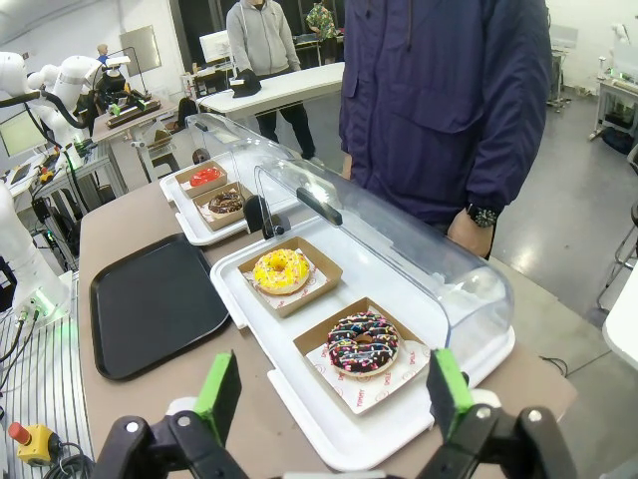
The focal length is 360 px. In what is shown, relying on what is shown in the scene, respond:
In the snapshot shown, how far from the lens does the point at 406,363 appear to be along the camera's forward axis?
44.2 cm

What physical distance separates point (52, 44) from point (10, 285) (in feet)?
14.58

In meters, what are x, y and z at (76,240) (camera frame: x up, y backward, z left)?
(0.045, -2.194, 1.766)

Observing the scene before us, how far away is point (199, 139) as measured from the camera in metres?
0.98

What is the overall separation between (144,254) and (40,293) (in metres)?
0.39

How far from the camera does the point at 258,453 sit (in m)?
0.38

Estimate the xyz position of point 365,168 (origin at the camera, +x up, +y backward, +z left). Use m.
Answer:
(0.176, -0.784, -0.102)

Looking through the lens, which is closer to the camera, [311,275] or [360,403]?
[360,403]

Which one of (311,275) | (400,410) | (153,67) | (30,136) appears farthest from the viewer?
(153,67)

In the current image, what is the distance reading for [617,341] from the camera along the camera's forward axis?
39.7 centimetres

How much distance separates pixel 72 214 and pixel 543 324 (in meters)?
3.10

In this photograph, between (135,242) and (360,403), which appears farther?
(135,242)

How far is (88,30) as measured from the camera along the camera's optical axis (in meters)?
3.77

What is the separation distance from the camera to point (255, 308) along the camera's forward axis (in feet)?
1.86

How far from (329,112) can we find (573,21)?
140.15 inches

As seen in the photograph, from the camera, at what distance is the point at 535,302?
1396 millimetres

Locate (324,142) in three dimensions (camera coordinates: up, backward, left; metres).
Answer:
(0.921, -3.069, -0.043)

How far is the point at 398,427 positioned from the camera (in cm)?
38.0

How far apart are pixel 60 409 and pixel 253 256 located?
565mm

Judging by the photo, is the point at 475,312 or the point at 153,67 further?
the point at 153,67

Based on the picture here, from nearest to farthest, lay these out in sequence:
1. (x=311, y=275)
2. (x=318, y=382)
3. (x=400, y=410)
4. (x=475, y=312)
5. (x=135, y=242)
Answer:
(x=475, y=312), (x=400, y=410), (x=318, y=382), (x=311, y=275), (x=135, y=242)

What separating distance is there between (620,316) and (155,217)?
1056 mm

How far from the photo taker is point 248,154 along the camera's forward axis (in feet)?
2.25
